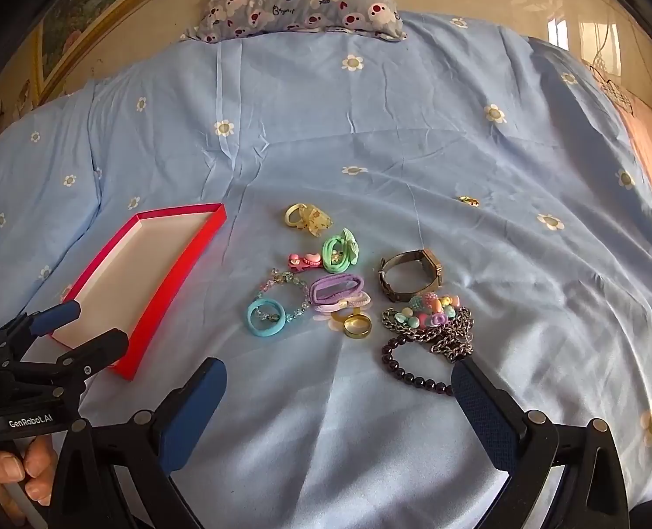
How far does the camera sit from the spot at pixel <186, 297>? Report lengths in inches.
=> roughly 11.0 inches
What is the depth value of the spot at pixel <432, 164>? Report lengths in inches.
=> roughly 17.1 inches
So how far is the spot at pixel <514, 342> from the spot at pixel <186, 297>? Report lengths in inches.
=> roughly 12.9 inches
checking depth order, the spot at pixel <164, 345> or the spot at pixel <482, 395> nearer the camera?
=> the spot at pixel <482, 395>
Tell me the distance between the camera and the spot at pixel <159, 297>. Report lengths in inches.
=> roughly 9.9 inches
Which is closer to the camera if you compare the spot at pixel <514, 342> and the spot at pixel <157, 145>?
=> the spot at pixel <514, 342>
